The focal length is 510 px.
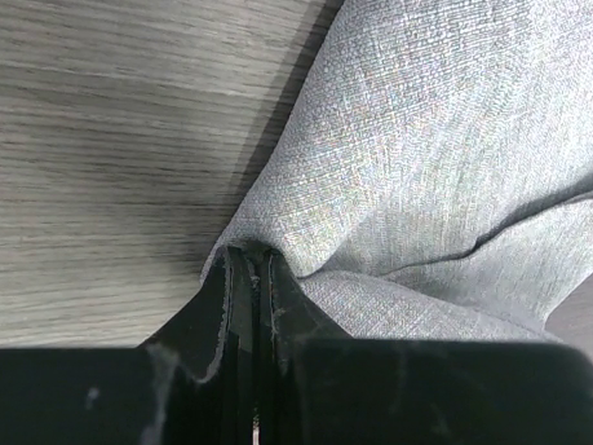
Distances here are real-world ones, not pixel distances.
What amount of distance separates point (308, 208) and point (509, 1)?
74 mm

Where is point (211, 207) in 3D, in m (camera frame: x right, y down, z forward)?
(-0.024, -0.004, 0.140)

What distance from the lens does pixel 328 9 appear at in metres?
0.121

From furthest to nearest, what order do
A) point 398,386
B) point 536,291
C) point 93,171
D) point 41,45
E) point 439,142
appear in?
1. point 536,291
2. point 439,142
3. point 93,171
4. point 41,45
5. point 398,386

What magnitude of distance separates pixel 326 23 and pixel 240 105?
0.096 ft

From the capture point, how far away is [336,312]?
163mm

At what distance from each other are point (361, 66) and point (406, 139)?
2.7 centimetres

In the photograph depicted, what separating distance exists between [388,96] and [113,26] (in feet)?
0.224

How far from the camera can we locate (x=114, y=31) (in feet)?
0.328

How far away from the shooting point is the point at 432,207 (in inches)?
7.05

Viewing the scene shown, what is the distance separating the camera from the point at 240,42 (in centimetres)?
11.5

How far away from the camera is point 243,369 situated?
0.067 meters

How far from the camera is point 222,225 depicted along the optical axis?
0.146 metres

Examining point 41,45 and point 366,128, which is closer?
point 41,45

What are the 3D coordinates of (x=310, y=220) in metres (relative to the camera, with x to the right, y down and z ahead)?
(0.004, -0.001, 0.140)

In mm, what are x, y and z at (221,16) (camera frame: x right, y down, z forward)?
(-17, -46, 109)

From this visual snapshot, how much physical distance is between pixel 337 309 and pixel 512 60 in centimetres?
9.0

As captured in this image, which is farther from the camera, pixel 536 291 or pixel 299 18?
pixel 536 291

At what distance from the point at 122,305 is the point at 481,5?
0.410ft

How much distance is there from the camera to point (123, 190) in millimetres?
123

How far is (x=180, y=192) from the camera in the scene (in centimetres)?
13.2

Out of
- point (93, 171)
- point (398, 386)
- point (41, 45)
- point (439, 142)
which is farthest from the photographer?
point (439, 142)
